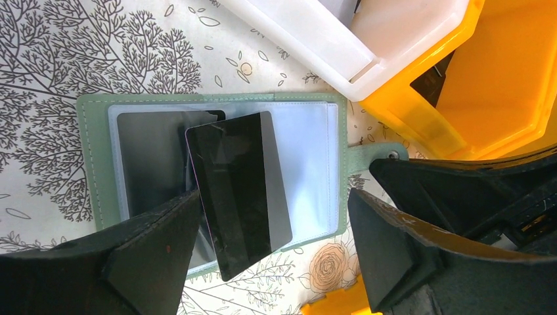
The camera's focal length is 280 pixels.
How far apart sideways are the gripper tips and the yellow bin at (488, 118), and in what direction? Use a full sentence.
The TCP must translate sideways to align with the yellow bin at (488, 118), by 16.7 cm to the right.
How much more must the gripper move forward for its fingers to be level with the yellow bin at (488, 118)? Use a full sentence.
The yellow bin at (488, 118) lies ahead of the gripper tips, along the gripper axis, by 8.6 cm.
